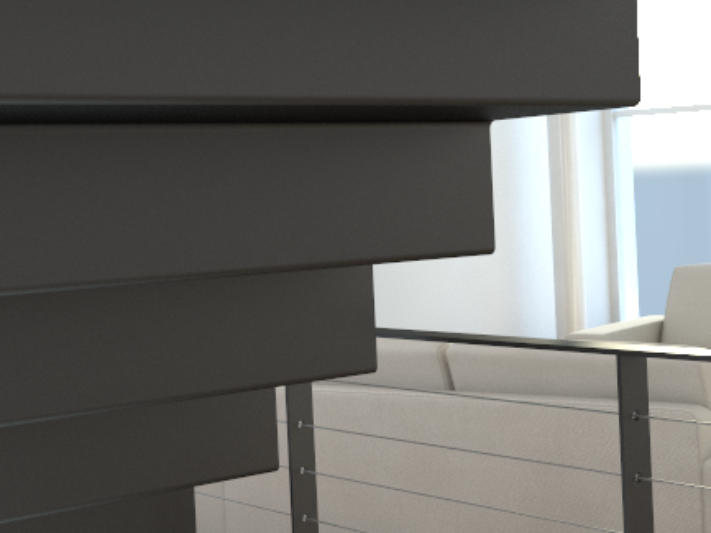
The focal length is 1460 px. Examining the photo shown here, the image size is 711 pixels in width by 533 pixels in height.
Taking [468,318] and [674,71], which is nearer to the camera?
[468,318]

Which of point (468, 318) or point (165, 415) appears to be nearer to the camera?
point (165, 415)

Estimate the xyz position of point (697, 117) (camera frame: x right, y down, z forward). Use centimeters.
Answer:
(179, -78, 760)

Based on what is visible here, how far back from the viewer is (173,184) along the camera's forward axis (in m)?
1.52

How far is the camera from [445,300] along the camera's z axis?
6525 millimetres

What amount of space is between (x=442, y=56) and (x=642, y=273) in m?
6.57

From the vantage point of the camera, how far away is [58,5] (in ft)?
3.85

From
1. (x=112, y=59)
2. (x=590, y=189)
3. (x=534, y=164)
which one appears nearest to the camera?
(x=112, y=59)

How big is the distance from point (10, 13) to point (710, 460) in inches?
83.7

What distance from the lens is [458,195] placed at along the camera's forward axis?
1.78 metres

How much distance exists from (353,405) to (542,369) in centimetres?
48

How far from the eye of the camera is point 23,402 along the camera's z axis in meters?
1.69

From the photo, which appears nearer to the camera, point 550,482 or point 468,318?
point 550,482

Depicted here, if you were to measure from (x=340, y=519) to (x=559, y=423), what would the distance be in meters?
0.65

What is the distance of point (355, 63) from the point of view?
1.36 m

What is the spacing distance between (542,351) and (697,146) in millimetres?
4696

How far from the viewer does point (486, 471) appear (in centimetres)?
323

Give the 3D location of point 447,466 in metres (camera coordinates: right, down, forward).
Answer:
(0.21, 0.45, 3.29)

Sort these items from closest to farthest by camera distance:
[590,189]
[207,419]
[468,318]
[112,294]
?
[112,294] < [207,419] < [468,318] < [590,189]

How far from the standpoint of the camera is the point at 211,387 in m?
1.85

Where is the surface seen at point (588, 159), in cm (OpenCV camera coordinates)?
(124, -57, 770)

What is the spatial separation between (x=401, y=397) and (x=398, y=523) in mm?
295

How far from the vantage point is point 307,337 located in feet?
6.36
